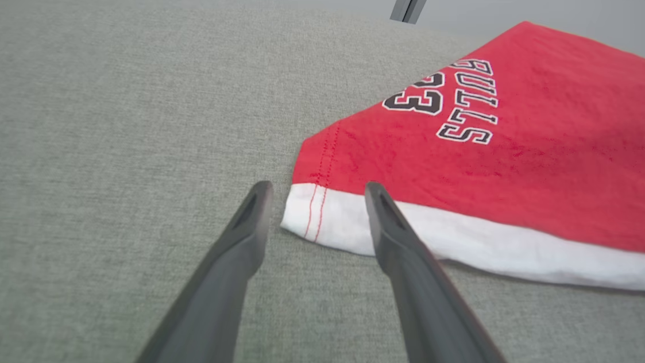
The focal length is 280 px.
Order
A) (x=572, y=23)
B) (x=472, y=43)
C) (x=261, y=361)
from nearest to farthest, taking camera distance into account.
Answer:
(x=261, y=361) < (x=472, y=43) < (x=572, y=23)

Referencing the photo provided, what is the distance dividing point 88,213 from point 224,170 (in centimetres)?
6.1

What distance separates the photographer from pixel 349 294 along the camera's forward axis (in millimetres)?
124

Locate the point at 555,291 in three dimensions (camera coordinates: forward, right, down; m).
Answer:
(0.143, 0.122, 0.058)

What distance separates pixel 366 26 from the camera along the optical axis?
0.943ft

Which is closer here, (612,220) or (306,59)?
(612,220)

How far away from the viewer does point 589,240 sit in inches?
5.47

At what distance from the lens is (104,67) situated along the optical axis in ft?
0.588

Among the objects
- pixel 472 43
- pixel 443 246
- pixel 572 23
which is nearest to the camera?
pixel 443 246

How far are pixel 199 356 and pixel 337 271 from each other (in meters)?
0.077

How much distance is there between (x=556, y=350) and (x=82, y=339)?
200 mm

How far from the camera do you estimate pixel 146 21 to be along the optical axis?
22.1 cm

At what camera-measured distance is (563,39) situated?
178mm

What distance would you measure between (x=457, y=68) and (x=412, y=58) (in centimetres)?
10.4

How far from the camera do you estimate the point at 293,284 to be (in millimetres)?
122

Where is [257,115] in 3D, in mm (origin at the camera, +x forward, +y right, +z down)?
(173, -40, -41)

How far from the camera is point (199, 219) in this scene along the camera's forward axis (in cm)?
13.0

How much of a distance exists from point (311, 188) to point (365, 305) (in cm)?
5.9

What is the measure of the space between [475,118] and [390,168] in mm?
54

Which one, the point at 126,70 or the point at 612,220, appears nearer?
the point at 612,220

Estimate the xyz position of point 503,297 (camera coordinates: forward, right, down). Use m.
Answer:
(0.136, 0.089, 0.057)

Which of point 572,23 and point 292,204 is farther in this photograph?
point 572,23

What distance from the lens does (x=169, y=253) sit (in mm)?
120
